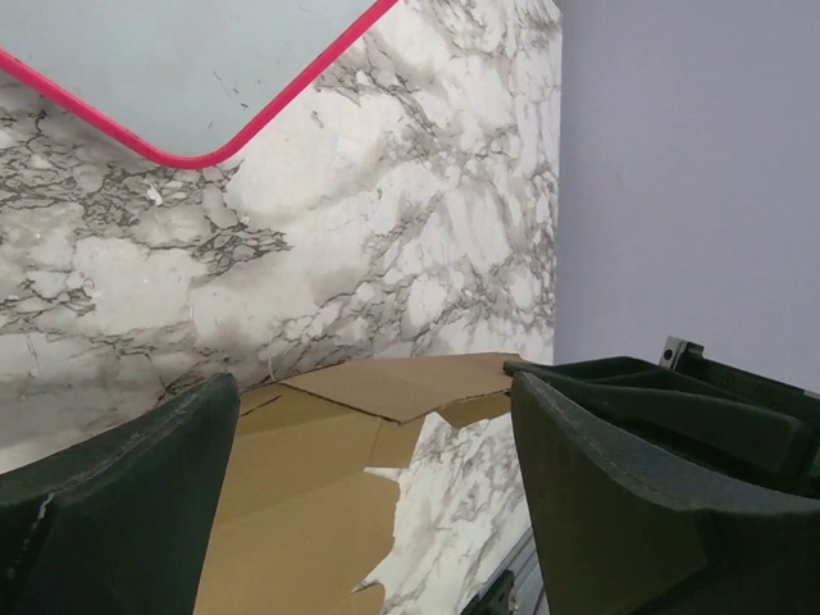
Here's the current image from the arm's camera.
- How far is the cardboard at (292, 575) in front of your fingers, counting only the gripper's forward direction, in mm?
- 15 mm forward.
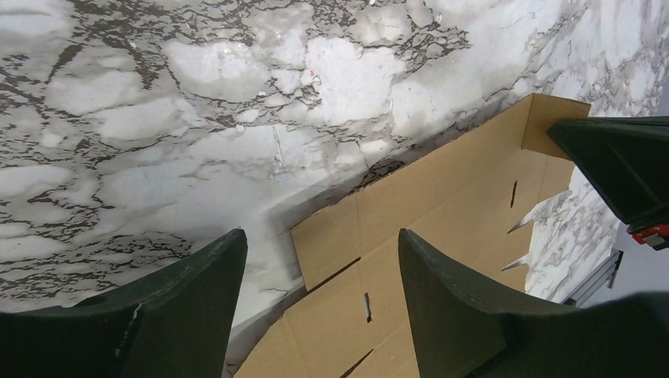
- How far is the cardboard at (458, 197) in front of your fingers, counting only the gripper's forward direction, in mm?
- 76 mm forward.
